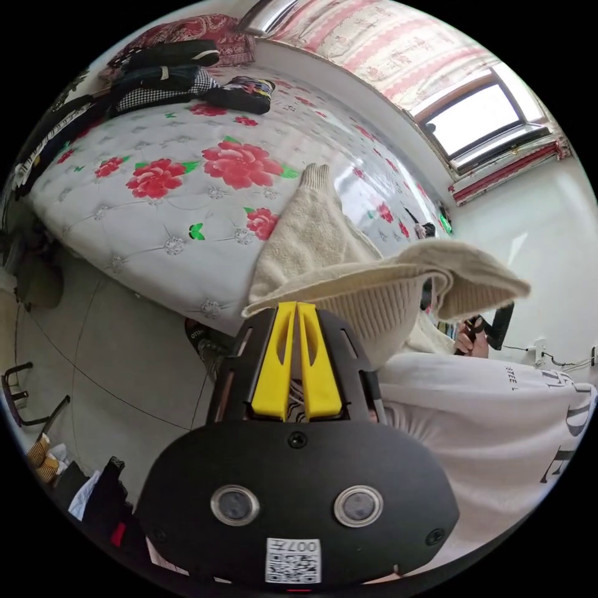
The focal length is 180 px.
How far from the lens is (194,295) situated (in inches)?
9.61

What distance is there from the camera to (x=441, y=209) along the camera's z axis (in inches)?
59.64

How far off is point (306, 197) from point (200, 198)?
0.792 feet

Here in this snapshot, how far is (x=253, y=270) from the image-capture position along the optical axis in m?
0.291

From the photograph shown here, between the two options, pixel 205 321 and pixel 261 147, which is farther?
pixel 261 147

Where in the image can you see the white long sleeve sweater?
(349, 275)

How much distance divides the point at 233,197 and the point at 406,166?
1943 mm

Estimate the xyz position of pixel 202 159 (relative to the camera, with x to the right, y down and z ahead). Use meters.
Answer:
(-0.228, -0.332, 0.283)

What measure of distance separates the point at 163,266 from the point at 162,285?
0.096ft

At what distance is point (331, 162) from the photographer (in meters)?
0.521

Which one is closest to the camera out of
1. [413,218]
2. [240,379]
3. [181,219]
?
[240,379]

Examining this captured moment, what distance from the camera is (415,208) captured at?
0.903 m

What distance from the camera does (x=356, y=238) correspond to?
1.440ft

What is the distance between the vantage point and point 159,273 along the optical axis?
8.54 inches

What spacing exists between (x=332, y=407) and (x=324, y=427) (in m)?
0.013

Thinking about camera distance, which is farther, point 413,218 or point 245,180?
point 413,218

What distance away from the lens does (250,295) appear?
0.277 metres

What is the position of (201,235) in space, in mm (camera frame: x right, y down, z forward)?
(-169, -116, 257)
